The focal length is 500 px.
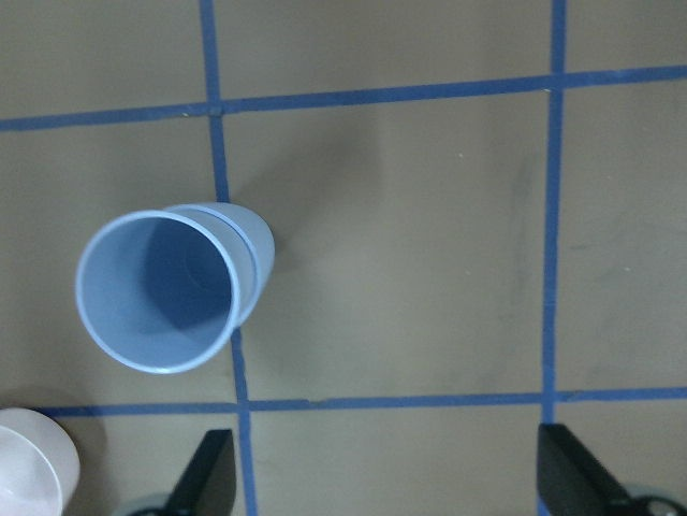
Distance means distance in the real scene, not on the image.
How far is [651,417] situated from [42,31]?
546 mm

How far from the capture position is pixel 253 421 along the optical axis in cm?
41.2

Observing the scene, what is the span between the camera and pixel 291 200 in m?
0.372

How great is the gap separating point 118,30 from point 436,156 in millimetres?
246

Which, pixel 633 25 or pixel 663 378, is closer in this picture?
pixel 633 25

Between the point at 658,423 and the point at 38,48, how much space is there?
0.552 metres

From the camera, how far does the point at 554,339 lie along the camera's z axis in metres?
0.381

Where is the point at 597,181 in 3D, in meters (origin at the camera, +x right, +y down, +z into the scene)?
(0.177, -0.053, 0.355)

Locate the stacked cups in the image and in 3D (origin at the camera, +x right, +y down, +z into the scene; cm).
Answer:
[172,290], at (-12.2, 2.5, 34.0)

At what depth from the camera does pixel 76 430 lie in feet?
1.391

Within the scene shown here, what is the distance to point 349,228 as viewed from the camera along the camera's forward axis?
0.374 meters

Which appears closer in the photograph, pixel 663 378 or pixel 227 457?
pixel 227 457

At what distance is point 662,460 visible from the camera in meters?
0.396

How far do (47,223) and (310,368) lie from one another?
0.237 metres

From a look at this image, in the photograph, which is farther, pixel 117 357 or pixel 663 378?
pixel 663 378

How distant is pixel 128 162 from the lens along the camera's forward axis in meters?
0.375

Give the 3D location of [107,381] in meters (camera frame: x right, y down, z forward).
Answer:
(-0.202, 0.105, 0.413)

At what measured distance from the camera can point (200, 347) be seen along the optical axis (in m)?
0.278
